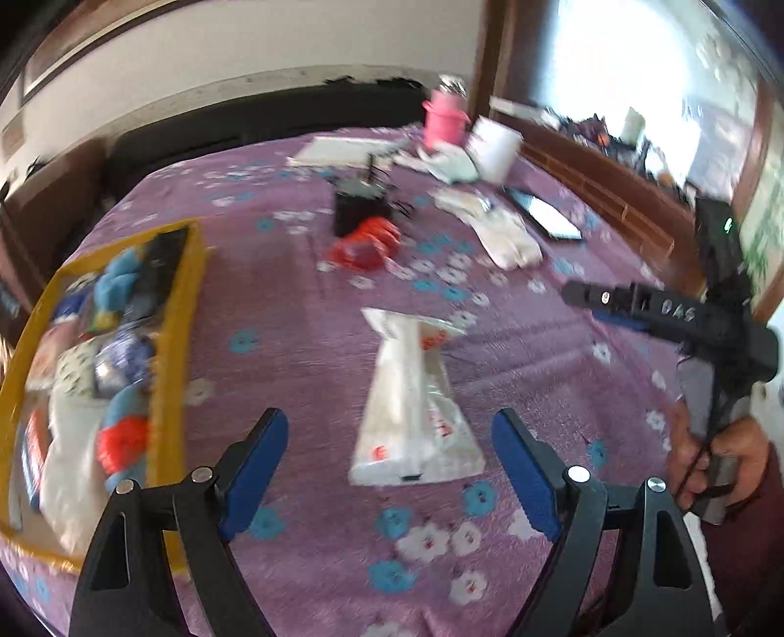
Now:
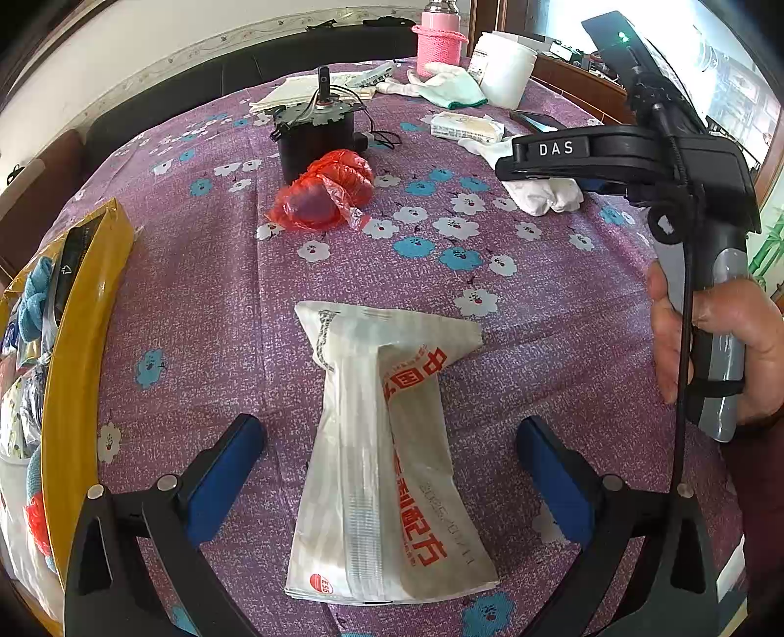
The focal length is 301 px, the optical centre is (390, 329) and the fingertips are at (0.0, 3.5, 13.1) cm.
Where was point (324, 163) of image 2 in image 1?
[369, 225]
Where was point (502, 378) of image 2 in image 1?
[477, 358]
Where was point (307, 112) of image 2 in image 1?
[357, 186]
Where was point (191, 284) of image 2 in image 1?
[272, 293]
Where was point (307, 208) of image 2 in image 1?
[362, 255]
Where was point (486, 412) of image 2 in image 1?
[469, 375]
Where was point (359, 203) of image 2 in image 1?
[391, 255]
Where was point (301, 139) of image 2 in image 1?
[354, 206]
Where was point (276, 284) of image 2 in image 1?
[338, 299]
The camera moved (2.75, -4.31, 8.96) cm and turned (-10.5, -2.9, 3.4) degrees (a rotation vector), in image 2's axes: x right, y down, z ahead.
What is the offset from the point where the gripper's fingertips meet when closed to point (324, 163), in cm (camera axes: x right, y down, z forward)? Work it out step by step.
Same point in image 1: (369, 225)
Lens distortion: too large to triangulate
Estimated depth ≈ 15.6 cm
Right of the camera ≈ -3.9 cm
Down from the camera ≈ -9.8 cm
Offset = (right, down, depth) - fingertips = (-3.9, -9.8, 15.6) - (0.0, 3.5, 13.1) = (-3.9, -13.3, 2.5) cm
Would the fingertips close on that exact spot? no
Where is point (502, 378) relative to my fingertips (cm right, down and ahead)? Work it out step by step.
Same point in image 1: (477, 358)
Lens distortion: small
Corrected for the turn = (477, 358) rotated by (10.5, 2.9, -3.4) degrees = (494, 297)
Parallax in y = 297 - 378 = -81 px
Pixels from centre = 297 - 329 = -32 px
Depth = (focal length * move down - pixels from centre * move ahead) / parallax = (301 * (-4.31) - (-32) * 8.96) / (-81) = (-1297.31 - (-286.72)) / (-81) = -1010.59 / (-81) = 12.5 cm
Right of the camera ≈ 4.9 cm
Down from the camera ≈ 2.2 cm
Offset = (right, down, depth) - fingertips = (4.9, 2.2, 12.5) - (0.0, 3.5, 13.1) = (4.9, -1.3, -0.6) cm
Would the fingertips close on that exact spot? maybe
